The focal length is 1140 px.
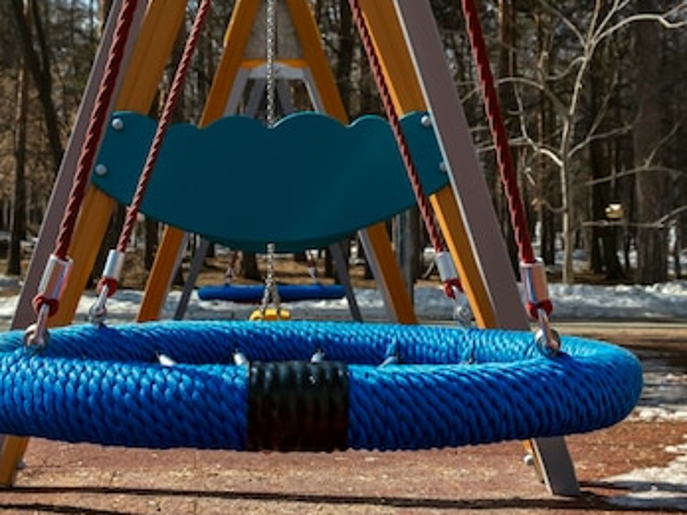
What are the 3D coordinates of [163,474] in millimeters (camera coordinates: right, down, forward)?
(-884, 1064, 5541)

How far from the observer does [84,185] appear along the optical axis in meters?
2.68

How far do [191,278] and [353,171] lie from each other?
7.25 feet

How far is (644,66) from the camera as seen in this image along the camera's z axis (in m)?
19.5

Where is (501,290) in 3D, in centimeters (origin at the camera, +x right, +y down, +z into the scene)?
(65, 14, 473)

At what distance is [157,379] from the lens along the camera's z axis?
213cm

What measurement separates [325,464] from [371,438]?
387 centimetres

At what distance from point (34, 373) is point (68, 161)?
245 cm

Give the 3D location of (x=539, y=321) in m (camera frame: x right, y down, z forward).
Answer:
(0.46, 0.15, 2.69)

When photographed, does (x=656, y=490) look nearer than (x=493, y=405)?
No

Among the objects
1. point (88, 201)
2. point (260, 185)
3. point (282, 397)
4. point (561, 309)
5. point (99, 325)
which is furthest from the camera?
point (561, 309)

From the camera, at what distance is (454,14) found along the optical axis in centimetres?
2446

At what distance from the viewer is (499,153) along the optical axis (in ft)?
9.11

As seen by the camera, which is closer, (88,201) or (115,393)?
(115,393)

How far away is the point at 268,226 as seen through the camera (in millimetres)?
5576

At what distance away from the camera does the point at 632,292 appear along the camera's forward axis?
61.0 ft

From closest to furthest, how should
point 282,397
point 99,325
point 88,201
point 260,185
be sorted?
point 282,397 < point 99,325 < point 88,201 < point 260,185

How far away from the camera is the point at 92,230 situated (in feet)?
15.3

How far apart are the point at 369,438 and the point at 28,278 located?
2432mm

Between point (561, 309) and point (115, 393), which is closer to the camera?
point (115, 393)

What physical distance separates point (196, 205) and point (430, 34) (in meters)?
1.63

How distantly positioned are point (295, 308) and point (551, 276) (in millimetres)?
16079

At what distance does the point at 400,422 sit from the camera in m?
2.11
